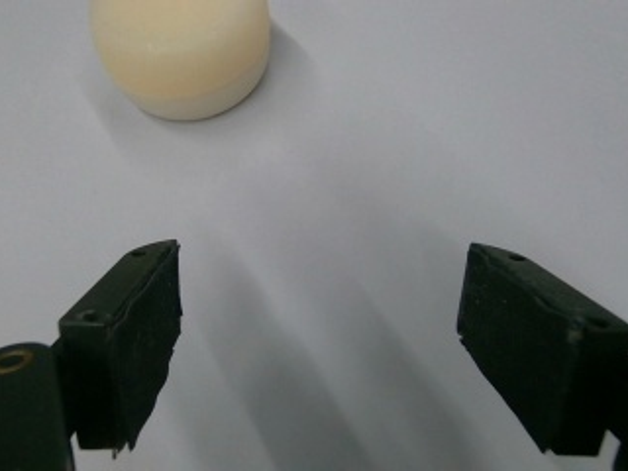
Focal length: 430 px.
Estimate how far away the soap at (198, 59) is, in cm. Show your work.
True span ≈ 5.9 cm
Endpoints: (101, 59), (265, 59)
Span in the image = 265 − 101 = 164 px
Distance from the camera = focal length × true span ÷ span in the image = 430 × 5.9 ÷ 164 = 15.5 cm
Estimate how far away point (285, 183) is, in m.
0.150
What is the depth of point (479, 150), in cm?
15.0
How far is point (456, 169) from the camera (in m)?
0.147
